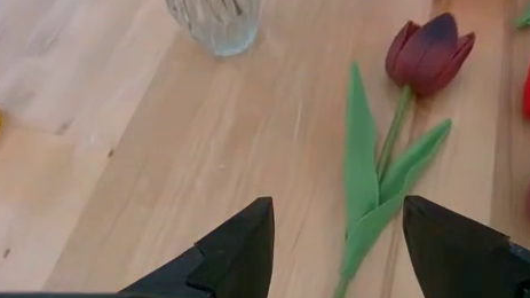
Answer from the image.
<question>Could a parallel gripper set to 8 cm close around the maroon tulip @ (429, 51)?</question>
<answer>yes</answer>
<question>Please report the distance between the lens and the maroon tulip @ (429, 51). Answer in centimetres.</question>
<answer>21.1 cm</answer>
<question>Let me check the distance from the green stem @ (340, 291) to the maroon tulip @ (429, 51). Answer in centimetres.</question>
<answer>14.1 cm</answer>
